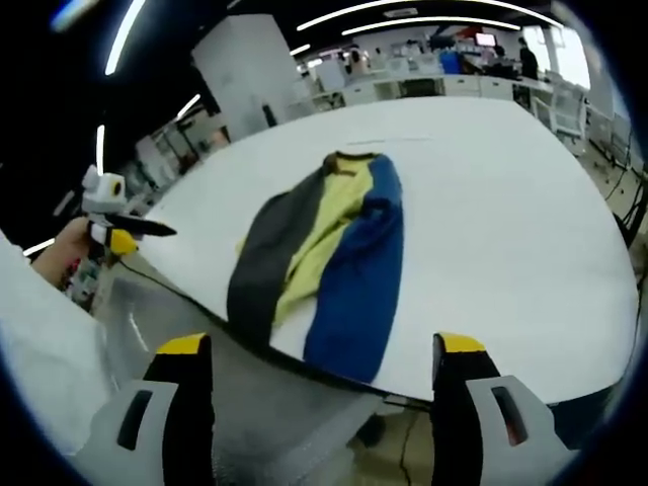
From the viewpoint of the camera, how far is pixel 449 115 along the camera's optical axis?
1.834ft

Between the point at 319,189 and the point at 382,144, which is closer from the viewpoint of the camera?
the point at 319,189

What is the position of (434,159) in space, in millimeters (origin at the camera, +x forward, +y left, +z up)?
(401, -252, 185)

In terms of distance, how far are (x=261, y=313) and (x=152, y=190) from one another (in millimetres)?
5949

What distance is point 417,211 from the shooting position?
1.039 ft

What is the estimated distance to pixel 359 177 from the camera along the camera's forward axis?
392mm

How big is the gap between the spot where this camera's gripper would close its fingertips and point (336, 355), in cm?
10.0

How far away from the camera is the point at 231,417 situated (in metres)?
0.185

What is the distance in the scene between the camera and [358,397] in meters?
0.177

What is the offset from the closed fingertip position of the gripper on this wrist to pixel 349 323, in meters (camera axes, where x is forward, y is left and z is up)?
(0.101, -0.022, -0.035)

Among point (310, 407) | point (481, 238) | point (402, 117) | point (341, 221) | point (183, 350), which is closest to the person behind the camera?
point (183, 350)

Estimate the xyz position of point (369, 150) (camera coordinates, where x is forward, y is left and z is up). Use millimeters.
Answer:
(533, -131, 250)

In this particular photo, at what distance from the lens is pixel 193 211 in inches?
29.27

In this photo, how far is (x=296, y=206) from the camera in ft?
1.311

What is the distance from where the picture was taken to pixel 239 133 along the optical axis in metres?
2.949

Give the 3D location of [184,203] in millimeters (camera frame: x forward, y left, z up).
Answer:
(904, 673, 199)

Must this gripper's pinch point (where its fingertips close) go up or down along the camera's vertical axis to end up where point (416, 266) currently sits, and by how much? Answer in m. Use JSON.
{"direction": "up", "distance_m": 0.025}

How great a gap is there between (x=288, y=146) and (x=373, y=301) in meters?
0.779

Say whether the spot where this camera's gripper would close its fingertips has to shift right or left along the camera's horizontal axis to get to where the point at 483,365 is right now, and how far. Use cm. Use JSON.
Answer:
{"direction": "right", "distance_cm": 5.4}

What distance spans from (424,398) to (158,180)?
6234 mm

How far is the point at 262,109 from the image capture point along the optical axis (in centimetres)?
241.4

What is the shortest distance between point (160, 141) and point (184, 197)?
5204mm

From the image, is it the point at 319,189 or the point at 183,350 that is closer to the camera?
the point at 183,350

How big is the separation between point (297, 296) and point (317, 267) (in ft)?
0.155

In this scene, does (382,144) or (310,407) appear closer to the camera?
(310,407)

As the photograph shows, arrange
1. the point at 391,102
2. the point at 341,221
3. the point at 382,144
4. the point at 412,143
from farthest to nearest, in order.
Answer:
the point at 391,102 > the point at 382,144 > the point at 412,143 > the point at 341,221

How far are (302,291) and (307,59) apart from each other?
5.964 m
